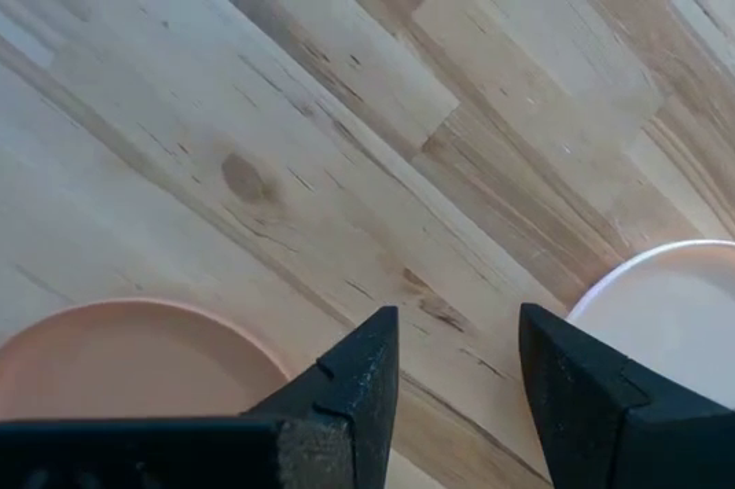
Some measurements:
<question>From the wrist camera, does the beige plate at 705,308 show up left or right of the gripper?</question>
<answer>Pretty sure it's right.</answer>
<question>How far forward of the tool tip is the beige plate at 705,308, along the tool axis?</question>
<answer>Roughly 14.8 cm.</answer>
